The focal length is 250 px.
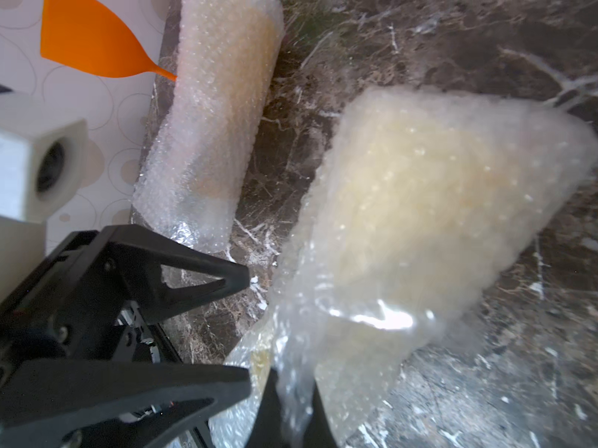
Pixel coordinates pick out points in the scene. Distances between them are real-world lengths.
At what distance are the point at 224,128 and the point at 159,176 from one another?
0.308 feet

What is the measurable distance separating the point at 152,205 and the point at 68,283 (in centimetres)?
17.3

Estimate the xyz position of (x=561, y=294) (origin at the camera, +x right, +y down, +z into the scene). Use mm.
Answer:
(140, 35, 140)

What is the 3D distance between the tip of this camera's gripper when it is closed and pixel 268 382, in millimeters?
20

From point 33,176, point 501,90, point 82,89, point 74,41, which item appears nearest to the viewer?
point 33,176

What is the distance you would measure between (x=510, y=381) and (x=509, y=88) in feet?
0.531

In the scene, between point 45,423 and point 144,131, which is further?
point 144,131

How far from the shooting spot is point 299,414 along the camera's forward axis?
0.065 meters

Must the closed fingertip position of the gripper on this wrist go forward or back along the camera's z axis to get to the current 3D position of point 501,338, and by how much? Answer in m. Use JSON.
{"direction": "forward", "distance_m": 0.058}

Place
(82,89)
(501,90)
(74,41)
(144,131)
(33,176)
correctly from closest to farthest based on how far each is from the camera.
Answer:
(33,176), (501,90), (74,41), (82,89), (144,131)

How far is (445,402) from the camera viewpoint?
0.169 metres

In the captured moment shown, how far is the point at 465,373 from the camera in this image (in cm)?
16.3

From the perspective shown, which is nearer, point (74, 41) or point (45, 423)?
point (45, 423)

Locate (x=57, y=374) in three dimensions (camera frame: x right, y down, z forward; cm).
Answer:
(-8.1, 4.7, 8.1)

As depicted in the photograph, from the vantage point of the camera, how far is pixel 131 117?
0.520 meters

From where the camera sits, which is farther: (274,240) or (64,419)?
(274,240)

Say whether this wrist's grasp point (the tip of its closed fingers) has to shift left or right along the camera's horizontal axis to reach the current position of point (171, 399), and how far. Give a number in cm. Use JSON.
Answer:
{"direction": "left", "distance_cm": 4.6}

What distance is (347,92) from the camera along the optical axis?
223 mm

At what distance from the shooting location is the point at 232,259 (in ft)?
1.012

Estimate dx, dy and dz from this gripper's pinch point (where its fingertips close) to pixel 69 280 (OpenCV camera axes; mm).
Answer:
(-102, -26, 15)

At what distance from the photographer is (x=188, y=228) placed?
0.828ft

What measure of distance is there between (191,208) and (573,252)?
27.7 centimetres

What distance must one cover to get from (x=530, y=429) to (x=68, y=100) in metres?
0.705

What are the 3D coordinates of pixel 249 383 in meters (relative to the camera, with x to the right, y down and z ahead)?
(-0.022, 0.065, 0.110)

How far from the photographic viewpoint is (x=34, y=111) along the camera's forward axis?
0.251ft

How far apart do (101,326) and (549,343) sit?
0.786 feet

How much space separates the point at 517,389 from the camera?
0.487 feet
